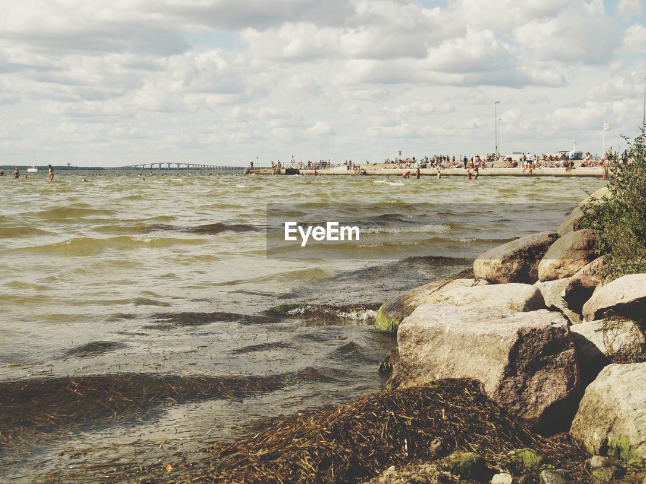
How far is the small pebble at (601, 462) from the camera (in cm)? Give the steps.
Opposite edges: (587, 464), (614, 461)
True span ≈ 20.8 cm
Span in the image = sqrt((614 - 587)^2 + (464 - 461)^2) = 27 px
Focal length ≈ 630 px
Distance from the camera = focal length * true span / span in the image = 630 * 20.8 / 27 = 485.3 cm
